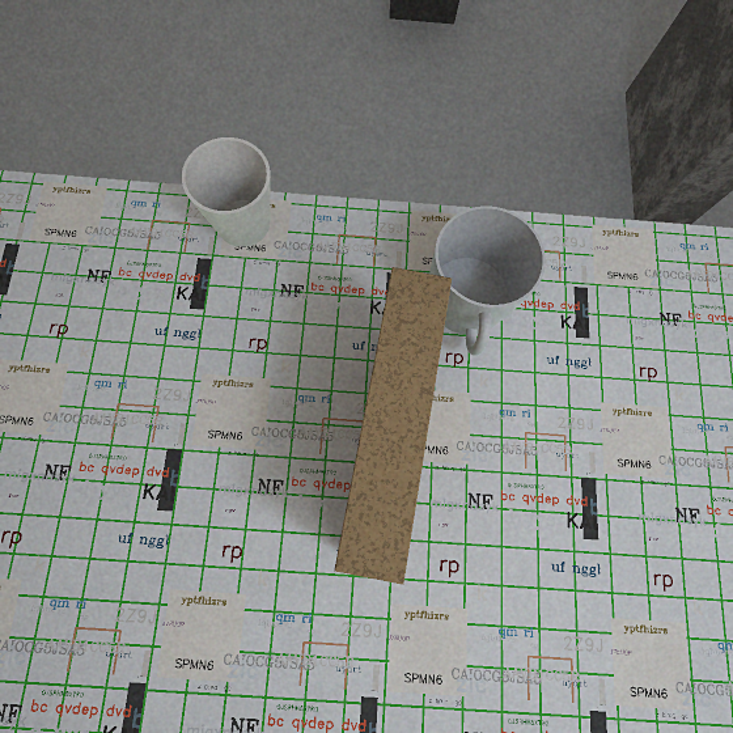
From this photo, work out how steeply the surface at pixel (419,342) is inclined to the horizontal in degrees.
Roughly 0°
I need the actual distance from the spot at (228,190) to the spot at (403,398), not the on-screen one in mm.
Roughly 308 mm
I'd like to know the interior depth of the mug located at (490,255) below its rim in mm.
Roughly 81 mm
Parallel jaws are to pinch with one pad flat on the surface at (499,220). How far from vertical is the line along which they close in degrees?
Roughly 87°
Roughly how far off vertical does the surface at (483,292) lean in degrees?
Roughly 90°
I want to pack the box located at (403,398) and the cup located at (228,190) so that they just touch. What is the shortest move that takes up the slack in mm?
Roughly 142 mm
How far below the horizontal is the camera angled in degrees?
Roughly 75°
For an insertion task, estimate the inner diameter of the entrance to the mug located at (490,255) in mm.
Roughly 87 mm
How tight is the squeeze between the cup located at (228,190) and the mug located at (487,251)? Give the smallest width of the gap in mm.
Roughly 152 mm
